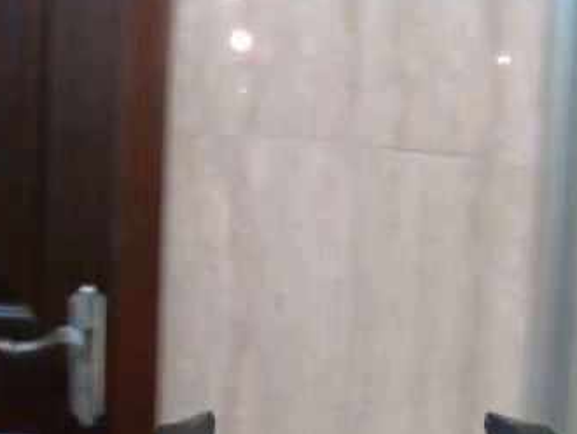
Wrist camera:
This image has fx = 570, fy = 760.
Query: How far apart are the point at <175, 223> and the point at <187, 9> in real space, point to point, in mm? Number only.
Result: 201
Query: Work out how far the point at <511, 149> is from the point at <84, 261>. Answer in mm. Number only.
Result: 605
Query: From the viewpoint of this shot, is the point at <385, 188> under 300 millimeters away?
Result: no
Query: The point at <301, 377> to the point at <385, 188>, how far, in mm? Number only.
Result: 217
